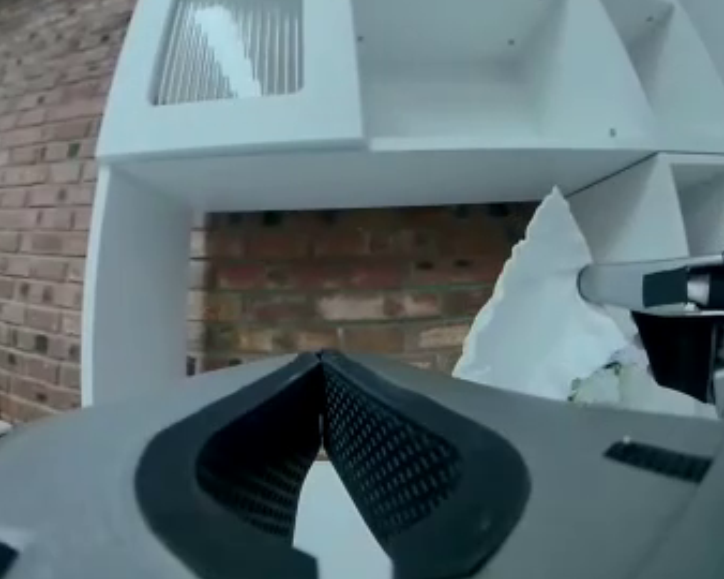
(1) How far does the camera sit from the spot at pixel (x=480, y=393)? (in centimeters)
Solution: 9.2 cm.
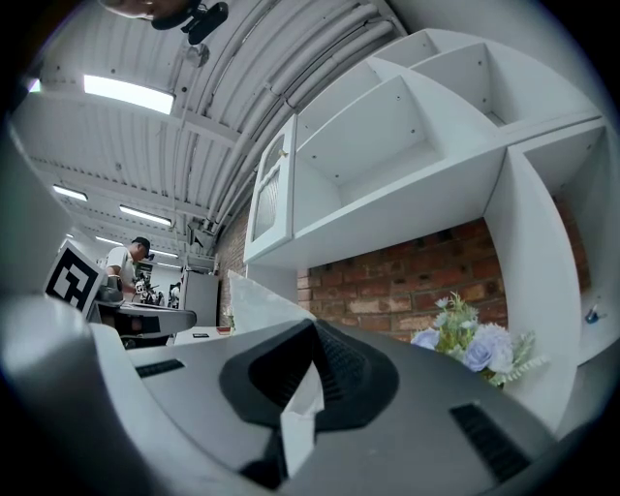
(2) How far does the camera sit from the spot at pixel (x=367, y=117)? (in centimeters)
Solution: 31.4 cm.
